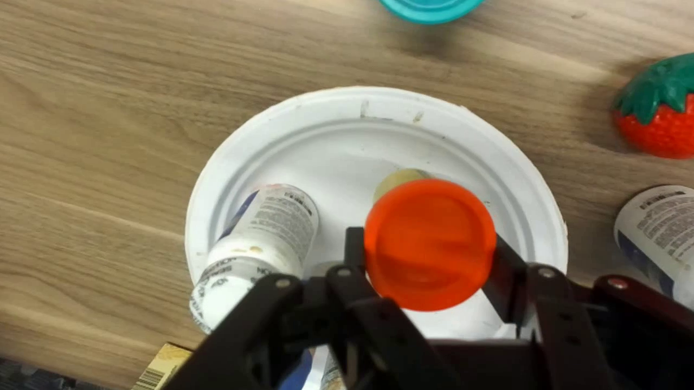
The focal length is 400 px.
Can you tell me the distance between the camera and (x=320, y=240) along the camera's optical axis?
0.246m

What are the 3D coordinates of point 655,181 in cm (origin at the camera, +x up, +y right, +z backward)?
(0.8, 16.0, -20.7)

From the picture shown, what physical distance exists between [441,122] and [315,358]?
0.146 metres

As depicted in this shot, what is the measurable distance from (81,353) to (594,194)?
38.4 centimetres

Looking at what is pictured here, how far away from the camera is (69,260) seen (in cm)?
28.2

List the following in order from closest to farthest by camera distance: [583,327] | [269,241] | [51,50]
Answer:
[583,327]
[269,241]
[51,50]

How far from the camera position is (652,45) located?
0.183 m

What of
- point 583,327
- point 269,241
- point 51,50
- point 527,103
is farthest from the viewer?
point 51,50

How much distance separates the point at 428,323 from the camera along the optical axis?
0.856ft

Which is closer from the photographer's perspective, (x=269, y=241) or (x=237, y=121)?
(x=269, y=241)

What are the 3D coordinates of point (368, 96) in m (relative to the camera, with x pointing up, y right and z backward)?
(0.048, 0.009, -0.188)

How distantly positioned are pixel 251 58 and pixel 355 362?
16.7 centimetres

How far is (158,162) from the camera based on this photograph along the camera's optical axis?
9.50 inches

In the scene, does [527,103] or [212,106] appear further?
[212,106]

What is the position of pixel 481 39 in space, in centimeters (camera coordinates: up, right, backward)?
(7.6, 6.4, -19.2)

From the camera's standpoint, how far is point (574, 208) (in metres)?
0.218

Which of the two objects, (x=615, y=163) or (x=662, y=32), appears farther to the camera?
(x=615, y=163)

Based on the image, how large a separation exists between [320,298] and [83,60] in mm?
204

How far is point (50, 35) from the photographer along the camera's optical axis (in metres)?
0.219

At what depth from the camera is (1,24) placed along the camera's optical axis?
220 mm

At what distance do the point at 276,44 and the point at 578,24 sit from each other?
14.5cm

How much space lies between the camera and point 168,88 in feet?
0.729

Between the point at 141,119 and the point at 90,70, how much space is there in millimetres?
36
